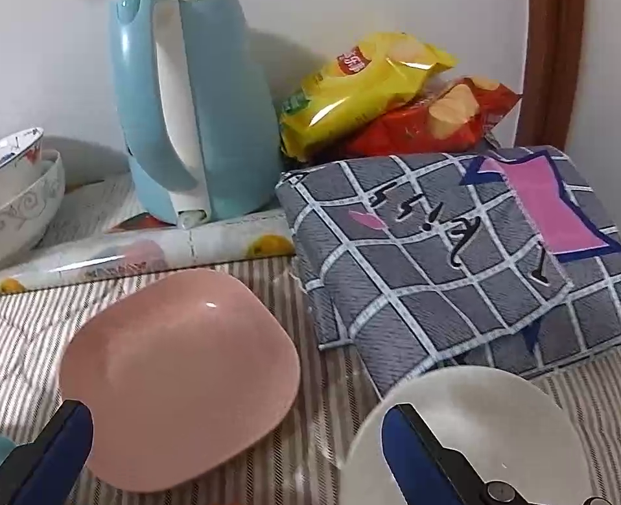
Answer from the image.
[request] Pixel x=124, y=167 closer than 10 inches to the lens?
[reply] No
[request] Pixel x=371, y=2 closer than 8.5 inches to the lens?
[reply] No
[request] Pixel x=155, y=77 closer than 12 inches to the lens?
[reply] Yes
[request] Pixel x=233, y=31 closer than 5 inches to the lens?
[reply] No
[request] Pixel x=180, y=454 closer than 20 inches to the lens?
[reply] Yes
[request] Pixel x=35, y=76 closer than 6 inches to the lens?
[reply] No
